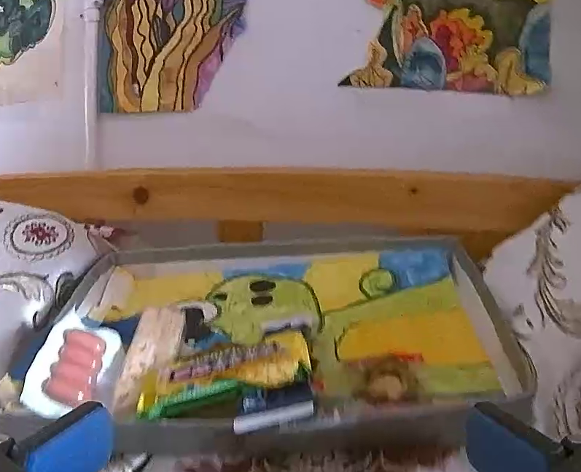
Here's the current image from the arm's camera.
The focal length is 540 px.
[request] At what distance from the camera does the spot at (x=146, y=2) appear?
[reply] 59.3 cm from the camera.
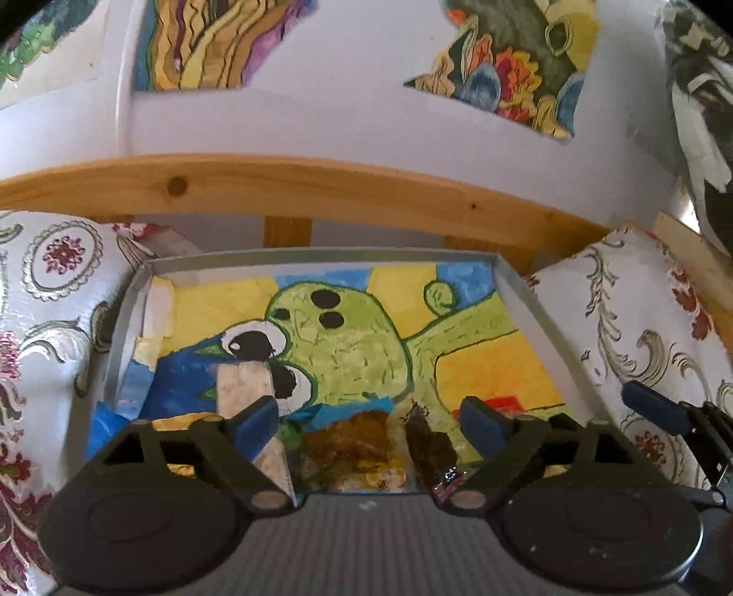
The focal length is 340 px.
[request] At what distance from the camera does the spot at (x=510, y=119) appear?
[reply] 33.2 cm from the camera.
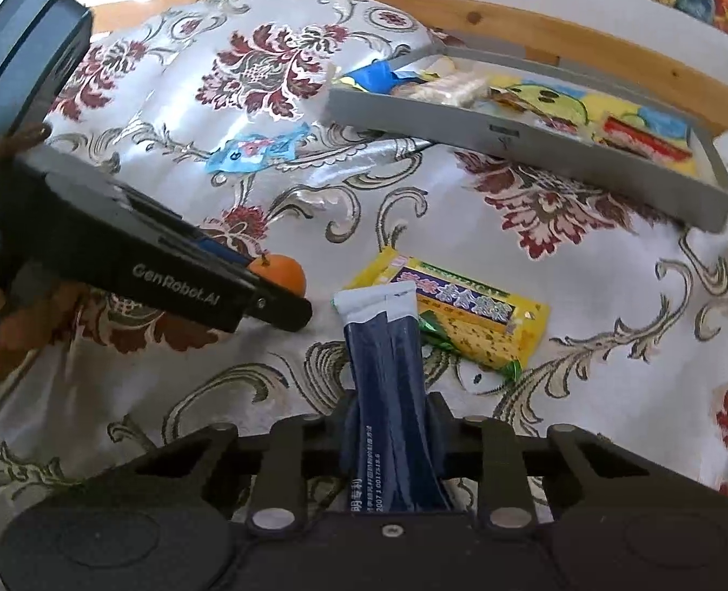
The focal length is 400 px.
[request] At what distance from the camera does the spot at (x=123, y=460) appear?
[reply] 13.1 cm from the camera.
